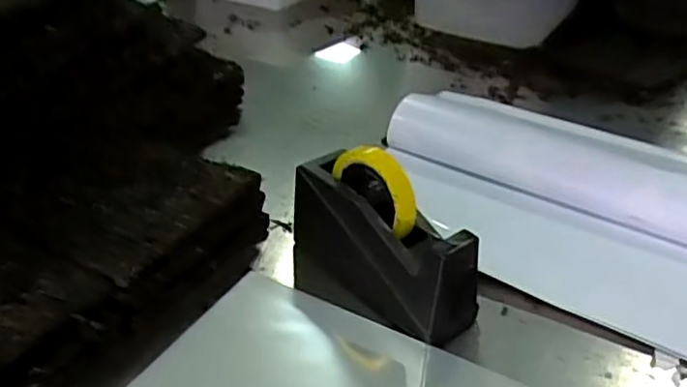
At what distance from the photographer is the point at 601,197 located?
2.417 ft

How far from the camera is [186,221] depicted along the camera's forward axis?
607 millimetres

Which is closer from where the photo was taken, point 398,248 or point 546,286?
point 398,248

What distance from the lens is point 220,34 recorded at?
4.092 feet

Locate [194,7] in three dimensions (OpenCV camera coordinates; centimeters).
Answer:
(-34.1, -42.8, 148.9)

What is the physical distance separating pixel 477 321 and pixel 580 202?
0.23 m

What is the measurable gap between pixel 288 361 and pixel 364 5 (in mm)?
1082

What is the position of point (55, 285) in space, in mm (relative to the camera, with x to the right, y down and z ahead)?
(-235, 75, 529)

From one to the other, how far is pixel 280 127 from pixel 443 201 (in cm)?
32.6

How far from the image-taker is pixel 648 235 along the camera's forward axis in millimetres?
708

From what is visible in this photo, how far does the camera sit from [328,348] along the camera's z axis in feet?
1.86

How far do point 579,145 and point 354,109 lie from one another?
0.37m

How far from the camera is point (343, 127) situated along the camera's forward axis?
103.0cm

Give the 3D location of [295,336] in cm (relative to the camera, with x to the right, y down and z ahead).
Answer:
(-4.3, 12.7, 57.5)

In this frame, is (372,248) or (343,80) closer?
(372,248)

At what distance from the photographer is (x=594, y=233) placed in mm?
722

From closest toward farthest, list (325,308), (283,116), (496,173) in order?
(325,308), (496,173), (283,116)

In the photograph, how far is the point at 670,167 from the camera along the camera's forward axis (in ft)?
2.50

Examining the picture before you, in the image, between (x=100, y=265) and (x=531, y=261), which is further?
(x=531, y=261)

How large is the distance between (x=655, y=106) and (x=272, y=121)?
0.61 meters

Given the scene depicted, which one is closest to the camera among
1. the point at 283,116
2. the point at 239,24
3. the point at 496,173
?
the point at 496,173

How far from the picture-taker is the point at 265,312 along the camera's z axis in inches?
23.50

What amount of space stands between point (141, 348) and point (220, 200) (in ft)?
0.51
